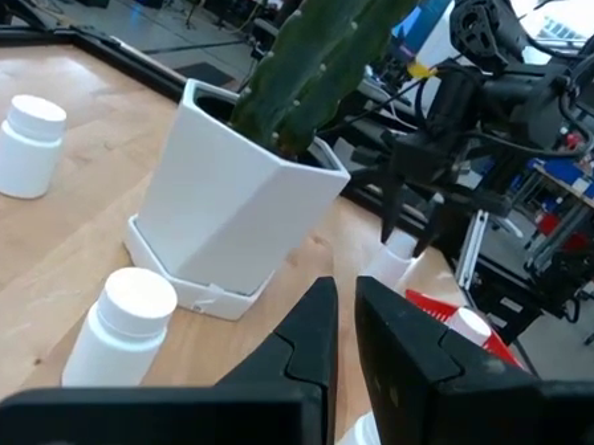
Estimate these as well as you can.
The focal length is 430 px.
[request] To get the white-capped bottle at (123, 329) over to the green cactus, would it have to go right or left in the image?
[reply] right
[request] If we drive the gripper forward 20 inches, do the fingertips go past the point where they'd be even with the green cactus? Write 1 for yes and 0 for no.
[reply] 1
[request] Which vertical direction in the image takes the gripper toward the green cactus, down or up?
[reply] up
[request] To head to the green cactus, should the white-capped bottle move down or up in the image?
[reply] up
